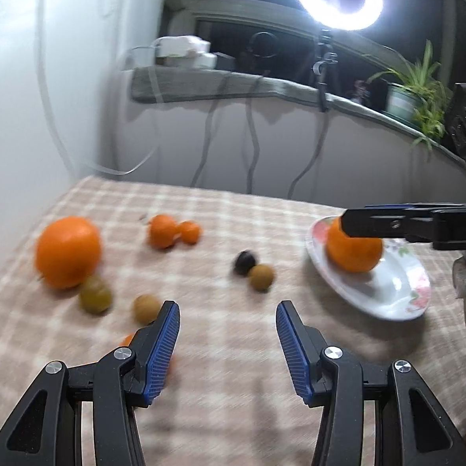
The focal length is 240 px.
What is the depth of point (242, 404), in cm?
14.7
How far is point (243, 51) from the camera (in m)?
0.941
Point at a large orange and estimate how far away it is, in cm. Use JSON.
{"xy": [69, 246], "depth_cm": 17.9}
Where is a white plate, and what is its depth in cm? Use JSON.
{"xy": [396, 291], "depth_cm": 24.7}
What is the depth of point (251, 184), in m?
0.573
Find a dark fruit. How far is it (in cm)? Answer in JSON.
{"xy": [247, 260], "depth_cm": 24.3}
